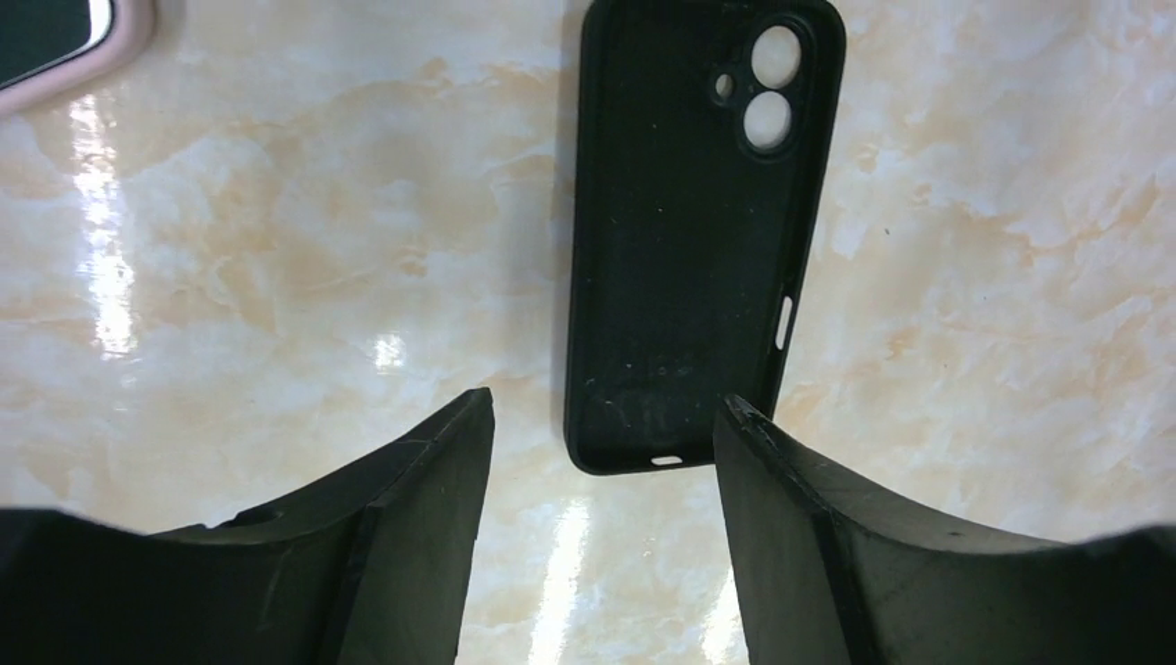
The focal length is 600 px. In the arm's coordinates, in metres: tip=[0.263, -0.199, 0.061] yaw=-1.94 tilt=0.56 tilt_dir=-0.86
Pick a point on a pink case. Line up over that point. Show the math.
Pink case: pixel (124, 42)
Spot straight below the gripper: (553, 337)
Offset right in the image ≈ -0.095 m
Offset up in the image ≈ 0.083 m
Image right, in the arm's axes = (cos(yaw), sin(yaw)) = (cos(-1.94), sin(-1.94)) = (-0.361, -0.933)
Image up, in the arm's axes = (-sin(yaw), cos(yaw)) = (0.933, -0.361)
Move = offset right * image right + offset up * image up = -0.095 * (-0.361, -0.933) + 0.083 * (0.933, -0.361) = (0.112, 0.059) m
Target = tip + move = (0.263, -0.199) + (0.112, 0.059) = (0.375, -0.140) m
Length of the move = sqrt(0.112^2 + 0.059^2) = 0.127 m
Lined up already (within 0.02 m)? 0.127 >= 0.02, so no
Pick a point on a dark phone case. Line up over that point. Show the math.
Dark phone case: pixel (696, 207)
Spot straight below the gripper: (553, 337)
Offset right in the image ≈ 0.045 m
Offset up in the image ≈ 0.041 m
Image right, in the arm's axes = (cos(yaw), sin(yaw)) = (cos(-1.94), sin(-1.94)) = (-0.361, -0.933)
Image up, in the arm's axes = (-sin(yaw), cos(yaw)) = (0.933, -0.361)
Move = offset right * image right + offset up * image up = 0.045 * (-0.361, -0.933) + 0.041 * (0.933, -0.361) = (0.022, -0.057) m
Target = tip + move = (0.263, -0.199) + (0.022, -0.057) = (0.285, -0.256) m
Length of the move = sqrt(0.022^2 + (-0.057)^2) = 0.061 m
Lined up already (within 0.02 m)? 0.061 >= 0.02, so no
